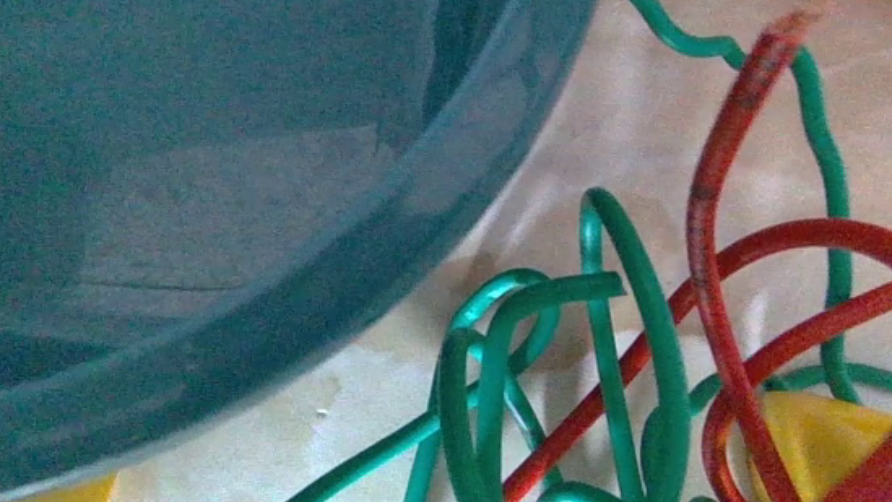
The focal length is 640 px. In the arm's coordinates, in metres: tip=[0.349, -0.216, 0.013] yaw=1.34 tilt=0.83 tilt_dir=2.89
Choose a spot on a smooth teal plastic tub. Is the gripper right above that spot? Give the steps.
Smooth teal plastic tub: at (251, 43)
Going straight down, the gripper lands at: (435, 423)
Gap right in the picture ~ -0.034 m
Gap up in the picture ~ 0.065 m
Picture right, in the arm's axes = (cos(yaw), sin(yaw)) = (cos(1.34), sin(1.34)) = (0.229, 0.973)
Picture up, in the arm's axes = (-sin(yaw), cos(yaw)) = (-0.973, 0.229)
Move = gap right * picture right + gap up * picture up = -0.034 * (0.229, 0.973) + 0.065 * (-0.973, 0.229) = (-0.071, -0.018) m
New position = tip + move = (0.349, -0.216) + (-0.071, -0.018) = (0.278, -0.234) m
Distance to move = sqrt((-0.071)**2 + (-0.018)**2) = 0.073 m
Lined up (within 0.02 m)? 0.073 >= 0.02, so no
